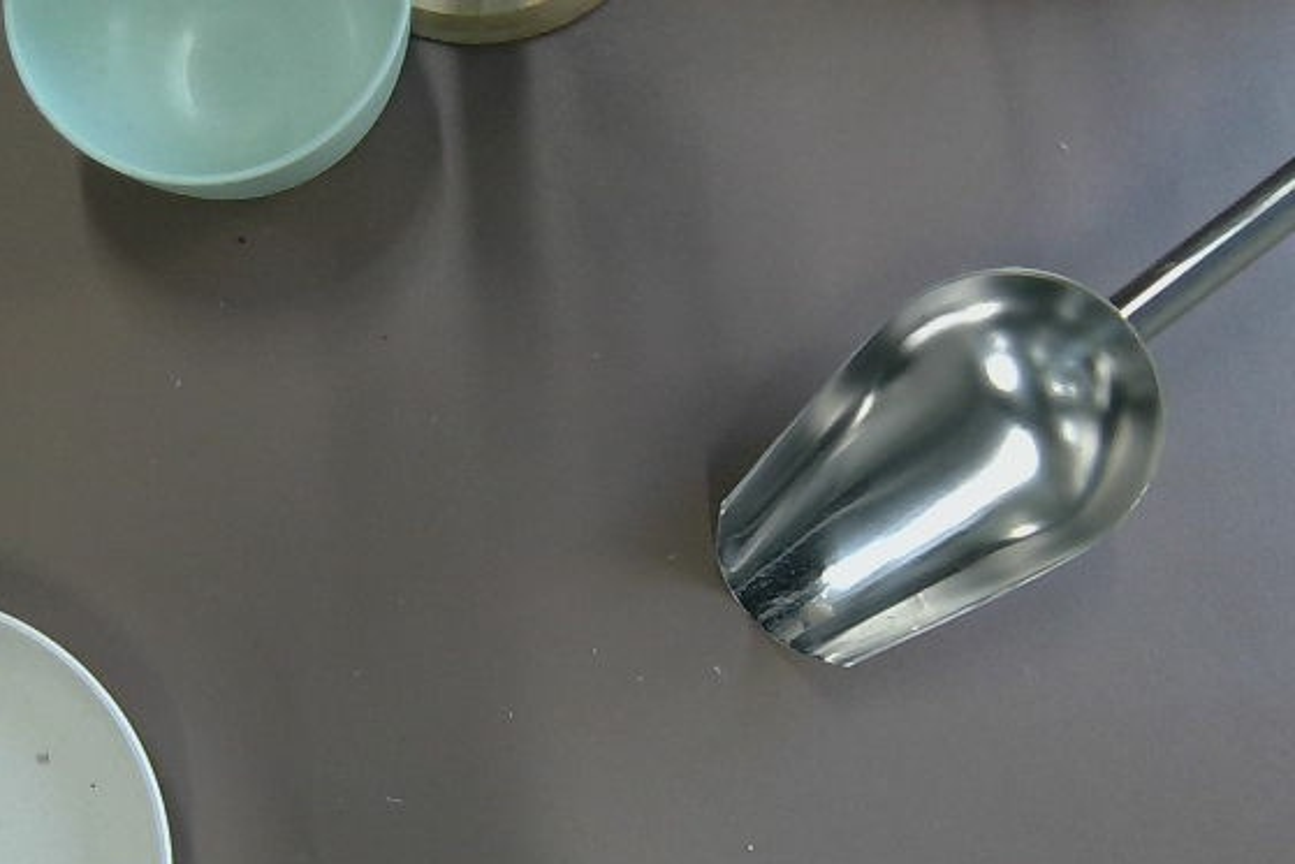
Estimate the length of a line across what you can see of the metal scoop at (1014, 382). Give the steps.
Actual span ≈ 9.4 cm
Endpoints: (960, 279), (1097, 539)
Span in pixels = √((1097 − 960)² + (539 − 279)²) = 294 px
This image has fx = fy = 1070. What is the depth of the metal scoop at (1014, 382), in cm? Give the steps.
Distance = focal length × actual span ÷ span in pixels = 1070 × 9.4 ÷ 294 = 34.2 cm
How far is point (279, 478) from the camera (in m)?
0.39
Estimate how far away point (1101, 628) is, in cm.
37.2
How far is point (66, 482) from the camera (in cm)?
39.5
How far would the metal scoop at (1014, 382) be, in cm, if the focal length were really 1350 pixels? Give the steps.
Distance = focal length × actual span ÷ span in pixels = 1350 × 9.4 ÷ 294 = 43.2 cm
